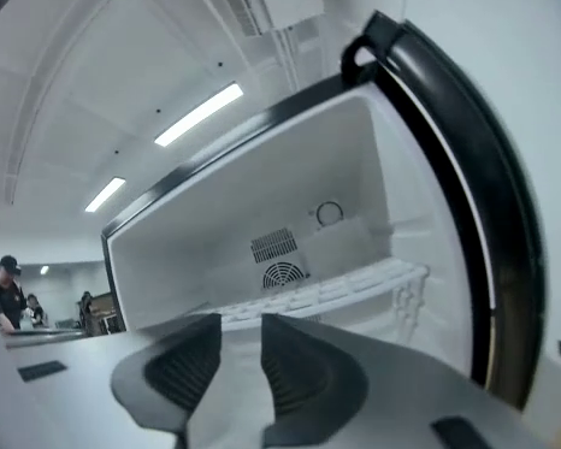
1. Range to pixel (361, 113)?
About 13.8 cm
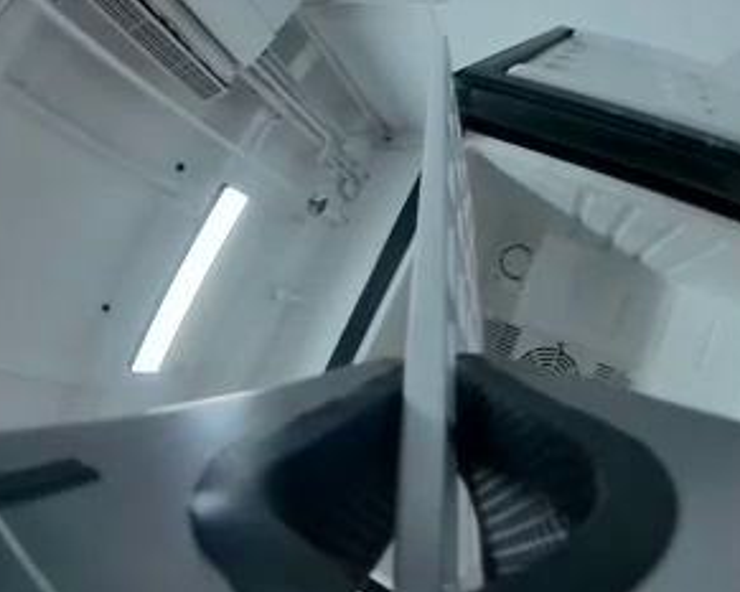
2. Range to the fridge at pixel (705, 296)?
About 37.0 cm
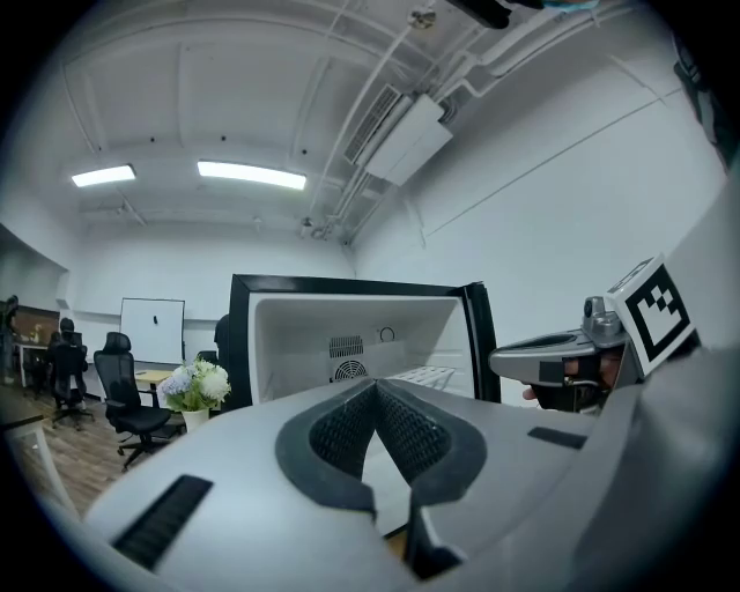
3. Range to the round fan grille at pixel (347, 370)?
About 39.2 cm
